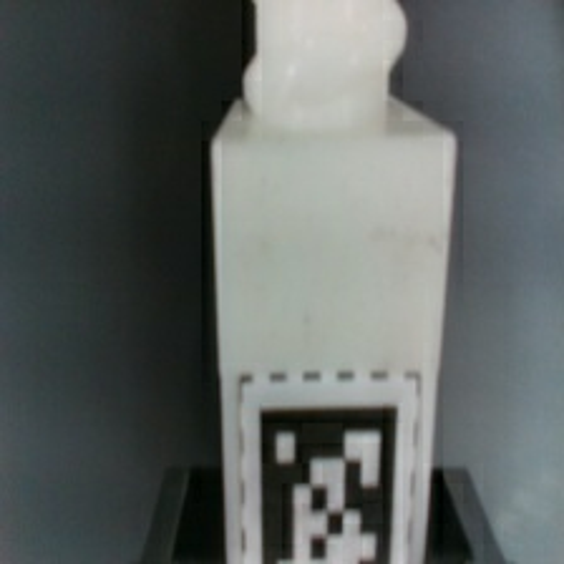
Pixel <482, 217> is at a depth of 0.128 meters.
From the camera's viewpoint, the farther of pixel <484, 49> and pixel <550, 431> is pixel <550, 431>.
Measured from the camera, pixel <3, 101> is 0.118 meters away.
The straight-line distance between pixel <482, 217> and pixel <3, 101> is 0.148 meters.
